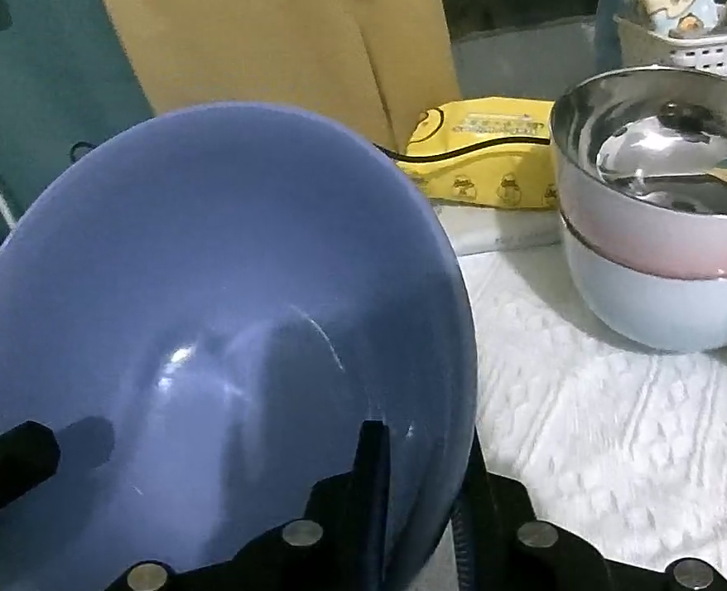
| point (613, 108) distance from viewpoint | 20.1cm |
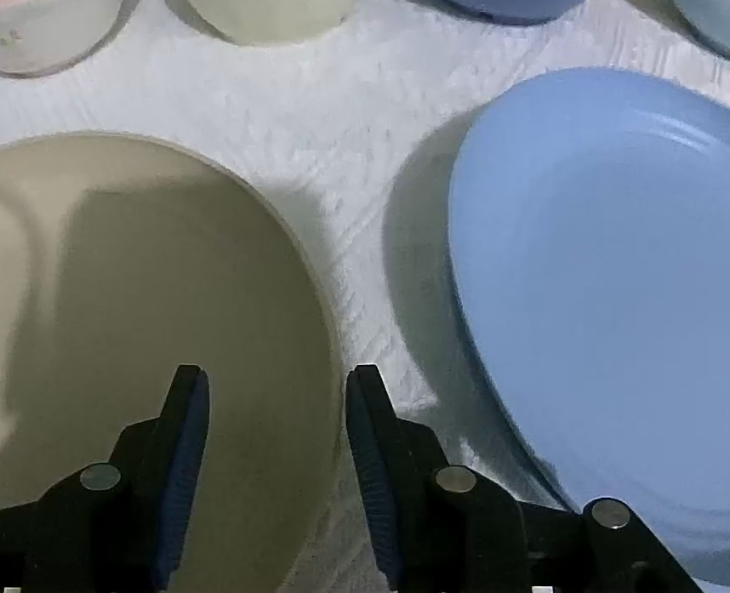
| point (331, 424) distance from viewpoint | 11.9cm |
